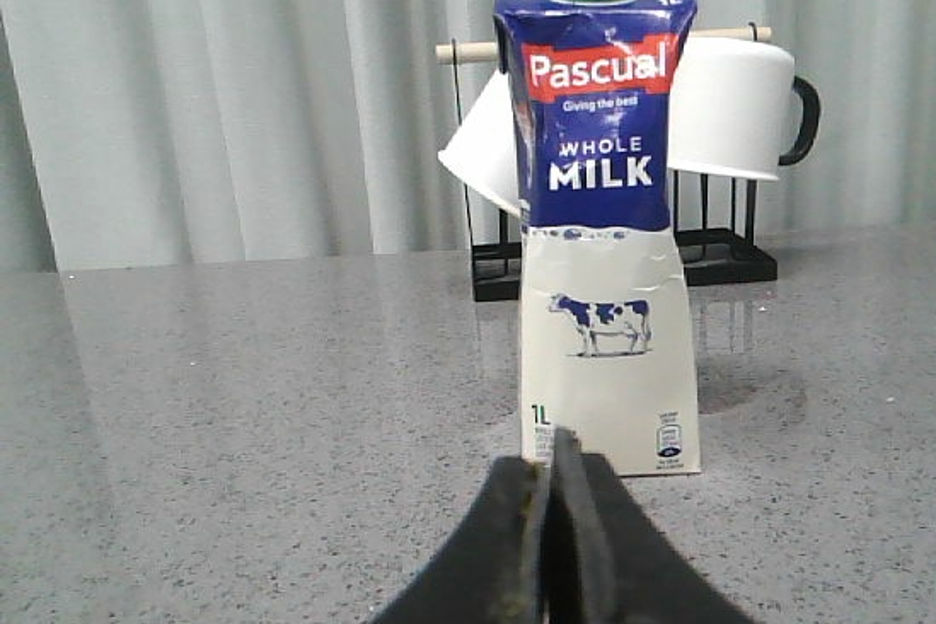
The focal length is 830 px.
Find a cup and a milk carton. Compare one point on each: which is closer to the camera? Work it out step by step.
Cup: pixel (733, 86), depth: about 54.8 cm
Milk carton: pixel (592, 31), depth: about 29.2 cm
Depths: 29.2 < 54.8
Answer: milk carton
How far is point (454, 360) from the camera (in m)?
0.497
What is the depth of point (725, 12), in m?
0.726
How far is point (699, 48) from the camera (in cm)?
55.4
